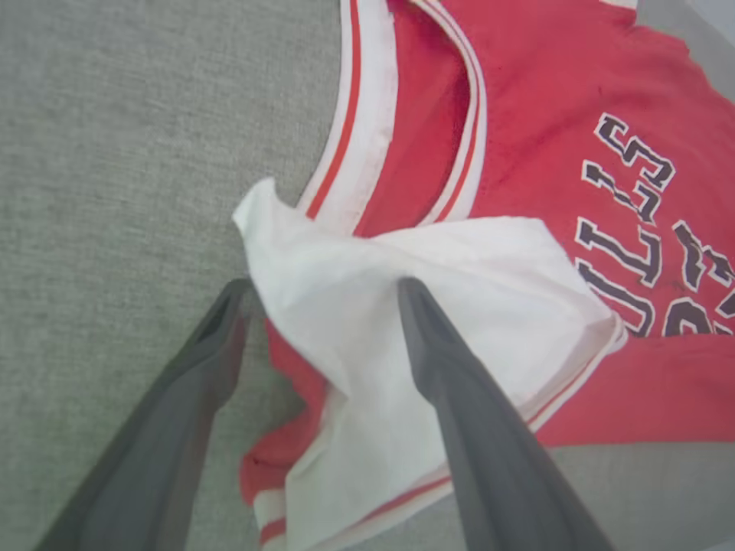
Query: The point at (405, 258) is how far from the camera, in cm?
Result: 12.1 cm
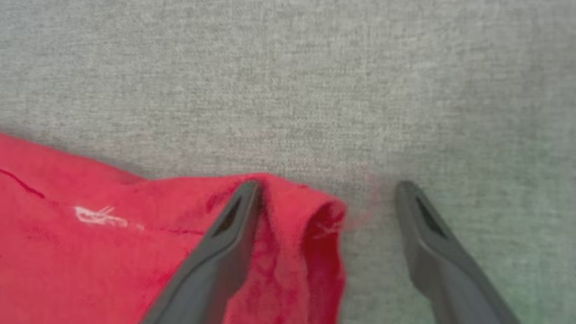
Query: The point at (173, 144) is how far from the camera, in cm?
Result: 11.6 cm
